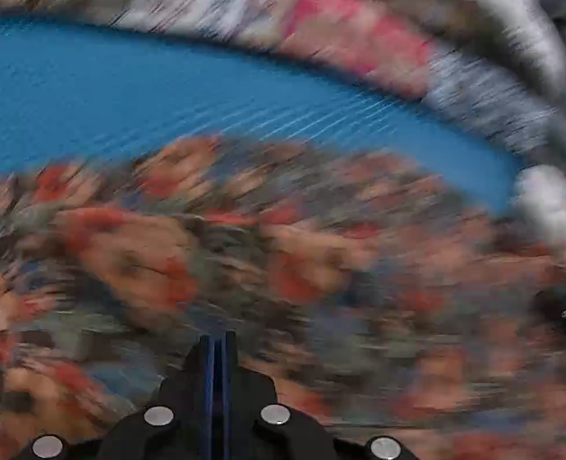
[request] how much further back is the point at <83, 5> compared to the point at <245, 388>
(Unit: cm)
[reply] approx. 21.2 centimeters
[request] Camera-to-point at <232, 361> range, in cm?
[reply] approx. 9.9 centimeters
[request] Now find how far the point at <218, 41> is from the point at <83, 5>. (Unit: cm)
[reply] approx. 16.6 centimeters
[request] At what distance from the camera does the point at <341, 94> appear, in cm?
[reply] approx. 39.5 centimeters
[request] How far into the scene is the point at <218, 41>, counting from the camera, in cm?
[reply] approx. 35.4 centimeters
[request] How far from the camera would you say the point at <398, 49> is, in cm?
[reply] approx. 43.1 centimeters
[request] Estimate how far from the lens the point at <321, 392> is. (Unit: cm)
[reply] approx. 14.4 centimeters
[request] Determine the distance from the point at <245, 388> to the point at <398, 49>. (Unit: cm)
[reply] approx. 48.5 centimeters
